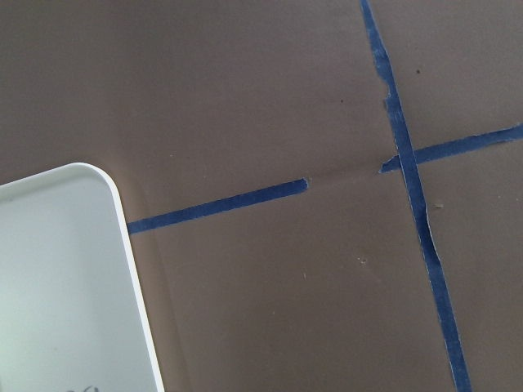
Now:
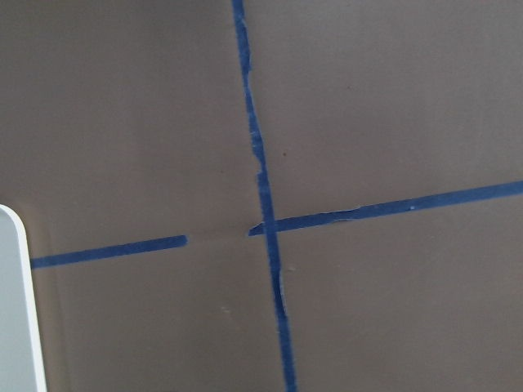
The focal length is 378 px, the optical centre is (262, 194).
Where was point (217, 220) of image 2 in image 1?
[342, 157]
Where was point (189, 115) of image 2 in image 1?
[297, 41]
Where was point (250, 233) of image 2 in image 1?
[384, 169]
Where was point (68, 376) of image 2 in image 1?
[179, 353]
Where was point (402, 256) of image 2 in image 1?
out of view
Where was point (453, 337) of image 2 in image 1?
out of view
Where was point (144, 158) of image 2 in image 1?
[247, 97]
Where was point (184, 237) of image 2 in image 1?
[303, 181]
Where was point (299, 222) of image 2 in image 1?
[444, 149]
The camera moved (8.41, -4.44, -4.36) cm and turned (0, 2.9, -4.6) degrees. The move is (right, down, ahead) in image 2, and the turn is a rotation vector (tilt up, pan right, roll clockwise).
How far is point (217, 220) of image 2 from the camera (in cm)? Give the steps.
Match in image 1: (342, 157)
Lens distortion: small
Without the rotation = (342, 157) rotated by (0, -2.9, 4.6) degrees = (325, 163)
Parallax in x = 325 - 217 = 108 px
Pixels from centre = 325 - 262 = 63 px
Depth = (focal length · move right - pixels from centre · move ahead) / parallax = (378 · 8.41 - 63 · (-4.36)) / 108 = (3178.98 - (-274.68)) / 108 = 3453.66 / 108 = 32.0 cm
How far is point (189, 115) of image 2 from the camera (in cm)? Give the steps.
Match in image 1: (297, 41)
Lens distortion: small
Without the rotation = (297, 41) rotated by (0, -2.9, 4.6) degrees = (290, 44)
Parallax in x = 290 - 189 = 101 px
Pixels from centre = 290 - 262 = 28 px
Depth = (focal length · move right - pixels from centre · move ahead) / parallax = (378 · 8.41 - 28 · (-4.36)) / 101 = (3178.98 - (-122.08)) / 101 = 3301.06 / 101 = 32.7 cm
